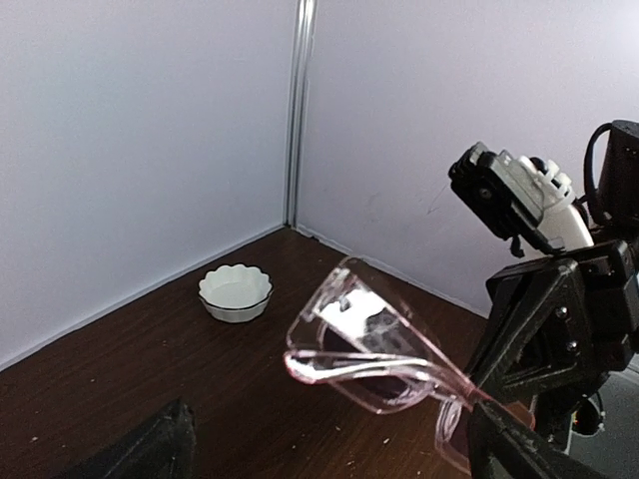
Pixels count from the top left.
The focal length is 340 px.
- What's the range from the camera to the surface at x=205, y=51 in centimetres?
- 55.4 centimetres
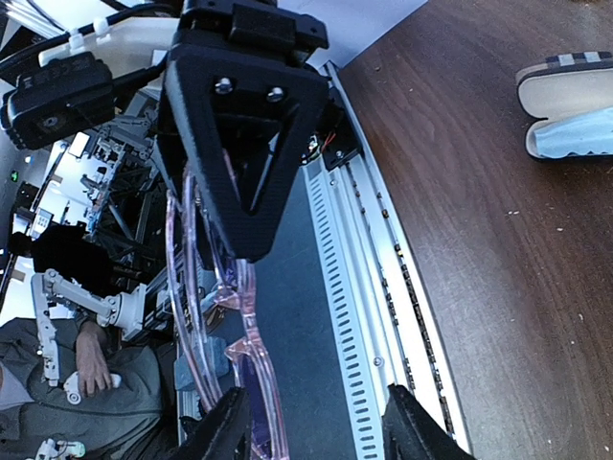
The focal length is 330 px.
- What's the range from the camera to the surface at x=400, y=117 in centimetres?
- 45.1 centimetres
